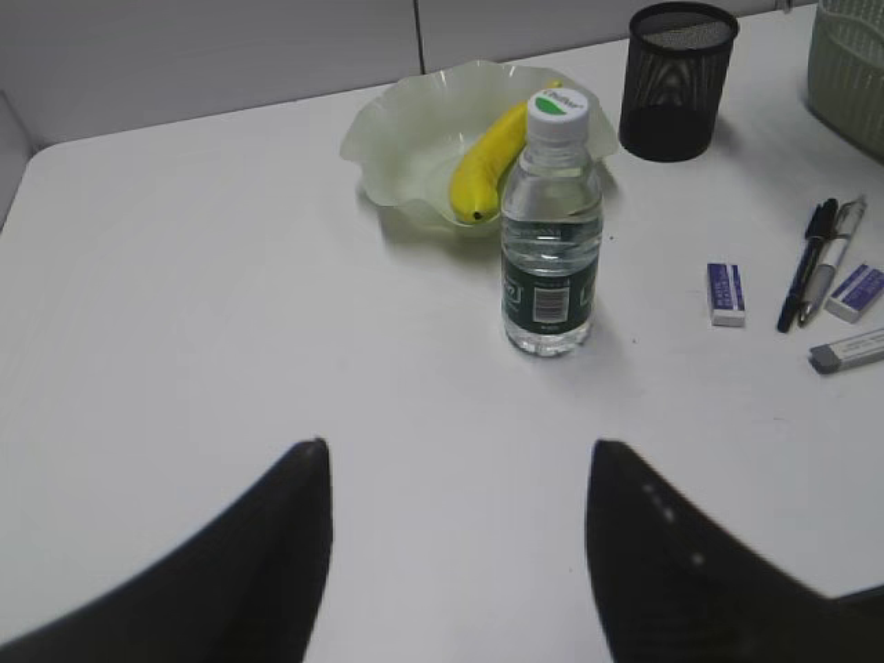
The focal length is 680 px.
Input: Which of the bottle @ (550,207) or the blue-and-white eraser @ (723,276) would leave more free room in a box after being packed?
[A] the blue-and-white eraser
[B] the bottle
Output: [A] the blue-and-white eraser
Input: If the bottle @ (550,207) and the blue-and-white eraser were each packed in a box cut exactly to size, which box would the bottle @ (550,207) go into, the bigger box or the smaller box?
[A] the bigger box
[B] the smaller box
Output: [A] the bigger box
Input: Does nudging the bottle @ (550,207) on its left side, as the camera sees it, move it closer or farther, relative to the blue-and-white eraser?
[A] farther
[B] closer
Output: [B] closer
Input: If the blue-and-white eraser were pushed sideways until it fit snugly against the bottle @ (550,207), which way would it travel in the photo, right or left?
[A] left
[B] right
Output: [A] left
